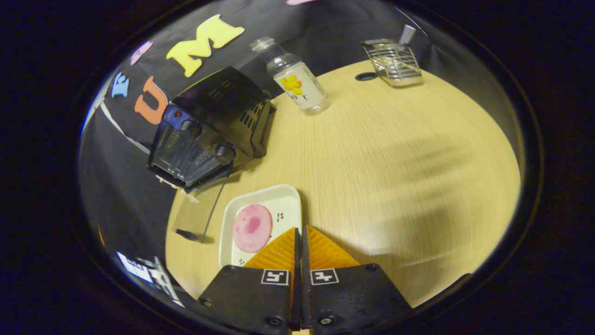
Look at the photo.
Are the camera and the spot at pixel (232, 127) separated by more than 40 centimetres? Answer yes or no.
no

what is distance of the spot at pixel (292, 250) to the camera
around 10.3 centimetres

Please give distance of the spot at pixel (359, 243) from the spot at pixel (322, 99).
around 26.4 centimetres

How far does the spot at pixel (232, 127) sit from the spot at pixel (320, 149)?
around 15.6 centimetres

Along the camera's viewing axis, how much farther is the spot at pixel (254, 93) than the spot at pixel (322, 99)?
around 7.9 centimetres

How far away from the viewer does the spot at pixel (359, 243) sit?
around 11.7 centimetres

how far is it the spot at pixel (254, 93) to the spot at pixel (416, 154)
around 37.7 centimetres

The spot at pixel (320, 149) is how far from the camera?
around 21.5 centimetres

